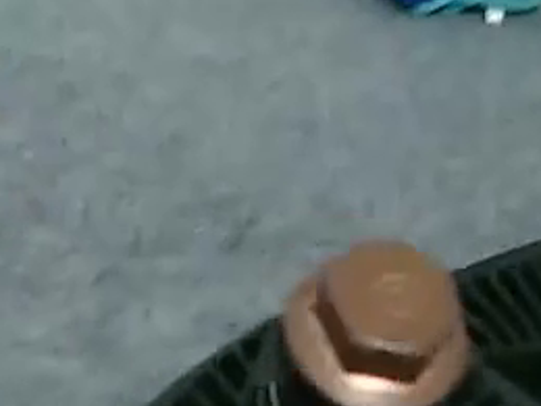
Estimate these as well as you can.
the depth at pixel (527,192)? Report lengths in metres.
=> 0.45 metres.
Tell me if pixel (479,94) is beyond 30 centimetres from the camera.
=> Yep.
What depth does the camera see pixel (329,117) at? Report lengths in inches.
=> 18 inches.
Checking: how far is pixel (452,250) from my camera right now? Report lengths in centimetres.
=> 39 centimetres.
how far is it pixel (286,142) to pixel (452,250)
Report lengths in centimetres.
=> 9 centimetres.
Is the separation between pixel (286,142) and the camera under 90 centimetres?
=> Yep.
